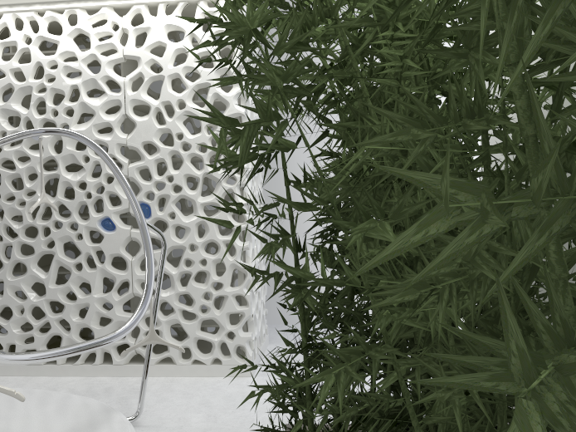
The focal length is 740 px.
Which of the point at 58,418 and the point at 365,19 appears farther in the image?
the point at 58,418

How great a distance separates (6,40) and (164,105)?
1460 mm

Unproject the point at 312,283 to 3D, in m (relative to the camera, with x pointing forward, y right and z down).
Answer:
(1.36, 0.04, 0.12)

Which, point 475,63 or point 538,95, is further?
point 538,95

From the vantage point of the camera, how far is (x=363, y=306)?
351 centimetres

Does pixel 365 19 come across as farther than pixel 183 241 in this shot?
No

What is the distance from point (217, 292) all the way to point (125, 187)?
1463mm

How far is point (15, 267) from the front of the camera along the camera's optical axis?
6.85m

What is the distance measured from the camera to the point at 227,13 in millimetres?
1343

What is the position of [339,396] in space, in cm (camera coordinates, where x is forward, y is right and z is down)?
(116, 8, 28)

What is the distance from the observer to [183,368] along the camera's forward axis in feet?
20.2

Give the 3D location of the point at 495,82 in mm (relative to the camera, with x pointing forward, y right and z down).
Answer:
(540, 150, -96)

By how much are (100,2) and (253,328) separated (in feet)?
9.84

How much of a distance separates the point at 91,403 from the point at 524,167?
4465 mm

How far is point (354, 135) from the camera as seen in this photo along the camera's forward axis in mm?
2161

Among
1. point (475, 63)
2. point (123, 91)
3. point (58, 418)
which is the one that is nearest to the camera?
point (475, 63)

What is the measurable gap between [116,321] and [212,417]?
1541 mm

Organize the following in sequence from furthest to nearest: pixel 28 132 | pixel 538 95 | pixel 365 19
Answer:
pixel 28 132
pixel 365 19
pixel 538 95

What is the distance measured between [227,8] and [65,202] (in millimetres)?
3917

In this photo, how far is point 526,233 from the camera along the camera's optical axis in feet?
3.32

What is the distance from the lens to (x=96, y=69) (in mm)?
8399

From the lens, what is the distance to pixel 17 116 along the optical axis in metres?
6.50

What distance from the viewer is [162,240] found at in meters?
4.98
